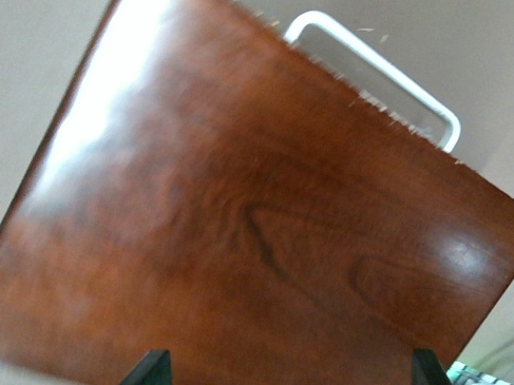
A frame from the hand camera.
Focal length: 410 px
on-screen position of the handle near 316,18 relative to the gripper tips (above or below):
above
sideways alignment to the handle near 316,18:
0.8 centimetres right
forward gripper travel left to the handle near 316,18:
29.0 centimetres
